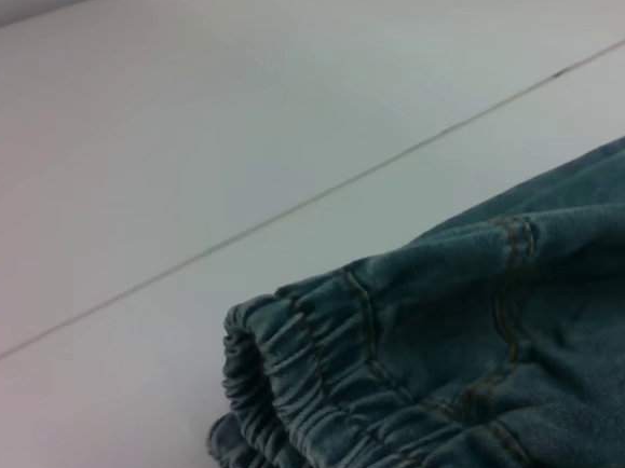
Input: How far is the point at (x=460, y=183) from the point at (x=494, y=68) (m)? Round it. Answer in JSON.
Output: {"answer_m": 0.16}
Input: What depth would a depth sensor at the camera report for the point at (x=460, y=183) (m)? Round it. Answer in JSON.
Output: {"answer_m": 0.38}
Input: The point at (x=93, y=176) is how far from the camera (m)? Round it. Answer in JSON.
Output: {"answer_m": 0.45}
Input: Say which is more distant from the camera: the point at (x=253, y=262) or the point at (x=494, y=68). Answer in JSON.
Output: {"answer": "point at (x=494, y=68)"}
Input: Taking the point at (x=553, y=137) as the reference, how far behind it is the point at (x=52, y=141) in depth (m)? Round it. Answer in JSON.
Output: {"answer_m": 0.10}
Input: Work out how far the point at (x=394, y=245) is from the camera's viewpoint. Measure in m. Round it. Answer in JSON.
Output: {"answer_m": 0.34}
